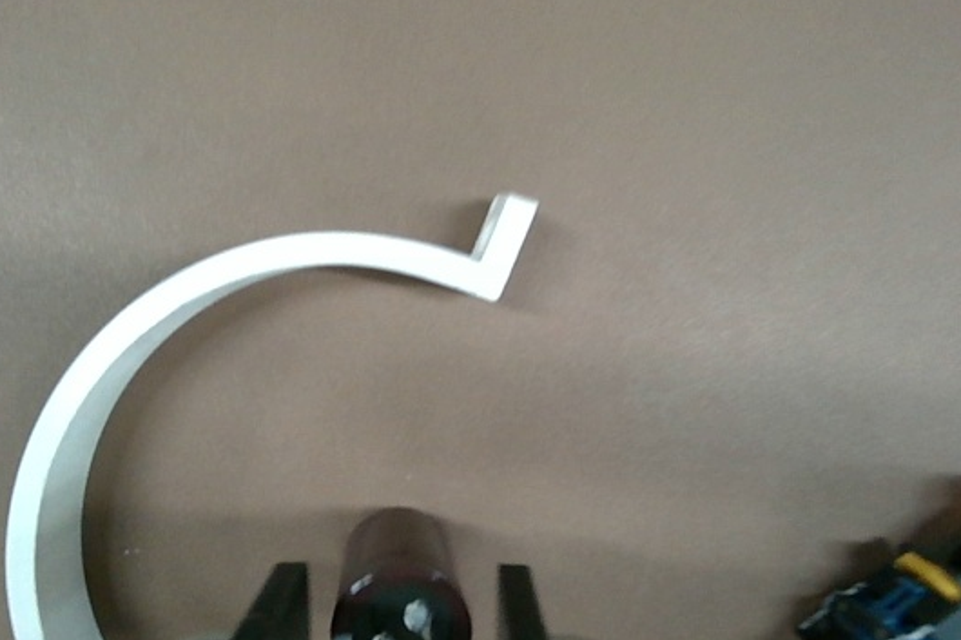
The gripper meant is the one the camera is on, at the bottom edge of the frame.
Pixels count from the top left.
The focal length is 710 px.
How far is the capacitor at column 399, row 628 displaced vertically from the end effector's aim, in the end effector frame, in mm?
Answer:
Up: 10 mm
